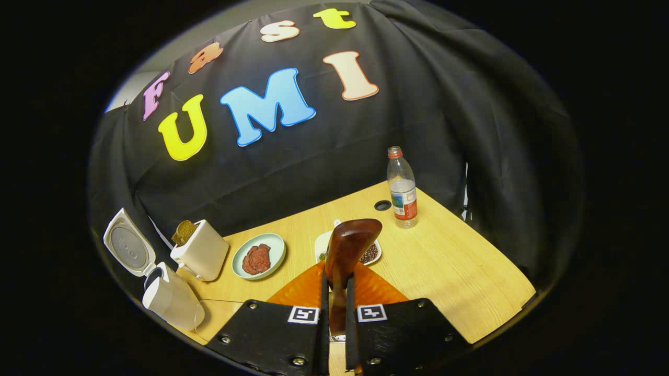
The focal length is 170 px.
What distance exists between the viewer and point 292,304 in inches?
2.92

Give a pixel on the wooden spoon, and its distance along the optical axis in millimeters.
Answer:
(347, 250), 95 millimeters

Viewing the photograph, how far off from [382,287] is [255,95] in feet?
2.553

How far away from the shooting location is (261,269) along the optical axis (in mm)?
383

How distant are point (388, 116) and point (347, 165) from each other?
314 mm

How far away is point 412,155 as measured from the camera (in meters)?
0.684

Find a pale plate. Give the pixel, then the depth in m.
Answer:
(276, 248), 0.465 m

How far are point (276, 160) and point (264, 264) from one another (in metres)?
0.465

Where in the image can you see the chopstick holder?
(334, 338)

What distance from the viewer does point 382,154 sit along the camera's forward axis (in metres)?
0.721

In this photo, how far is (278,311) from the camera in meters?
0.061

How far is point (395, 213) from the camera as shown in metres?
0.379

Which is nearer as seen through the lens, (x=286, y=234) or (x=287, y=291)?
(x=287, y=291)

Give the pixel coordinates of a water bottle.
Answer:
[401, 188]

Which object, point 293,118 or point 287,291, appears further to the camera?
point 293,118

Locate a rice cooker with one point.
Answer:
(167, 297)

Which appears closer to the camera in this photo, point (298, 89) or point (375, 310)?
point (375, 310)

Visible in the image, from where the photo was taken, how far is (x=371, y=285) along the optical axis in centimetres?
9.7

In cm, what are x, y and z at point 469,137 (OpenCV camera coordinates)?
(50.9, -22.8, 46.0)

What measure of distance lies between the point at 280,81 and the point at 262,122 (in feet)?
0.732

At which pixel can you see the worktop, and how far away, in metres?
(449, 260), 0.249 metres

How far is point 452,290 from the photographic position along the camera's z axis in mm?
189

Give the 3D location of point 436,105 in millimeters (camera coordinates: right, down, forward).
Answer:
(429, -408, 533)
